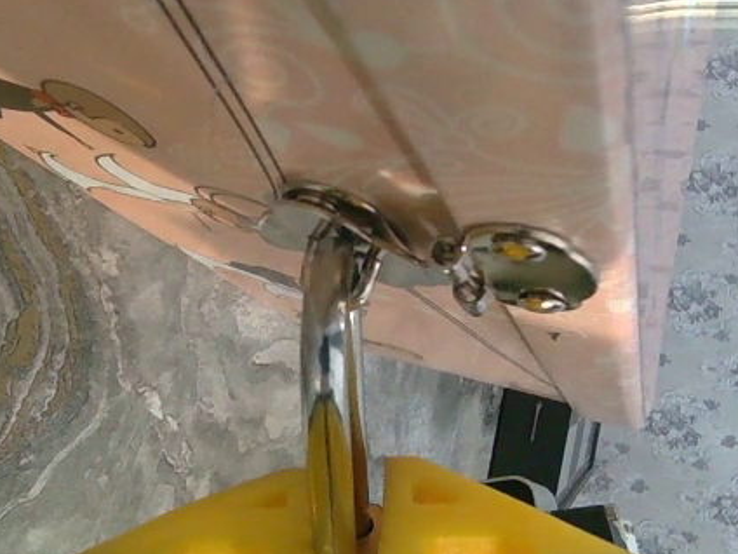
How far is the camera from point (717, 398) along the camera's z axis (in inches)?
24.69

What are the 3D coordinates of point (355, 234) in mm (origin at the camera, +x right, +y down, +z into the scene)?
(-1, -5, 74)

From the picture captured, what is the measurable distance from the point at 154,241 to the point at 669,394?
2.013 feet

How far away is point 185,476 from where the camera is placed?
0.492 feet

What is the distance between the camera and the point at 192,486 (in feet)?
0.50

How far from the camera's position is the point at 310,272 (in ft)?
0.23

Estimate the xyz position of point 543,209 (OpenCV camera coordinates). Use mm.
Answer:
(15, -6, 61)

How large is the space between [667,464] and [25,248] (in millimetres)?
642

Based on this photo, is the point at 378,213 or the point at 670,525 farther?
the point at 670,525

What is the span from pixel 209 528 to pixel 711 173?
0.69 metres

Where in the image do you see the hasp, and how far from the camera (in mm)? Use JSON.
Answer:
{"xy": [335, 213], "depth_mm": 72}

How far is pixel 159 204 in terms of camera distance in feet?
0.35

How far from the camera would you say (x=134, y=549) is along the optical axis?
0.224 ft

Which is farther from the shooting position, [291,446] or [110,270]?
[291,446]

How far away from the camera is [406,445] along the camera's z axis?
27.9 centimetres

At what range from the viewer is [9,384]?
4.12 inches

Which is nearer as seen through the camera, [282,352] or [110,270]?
[110,270]
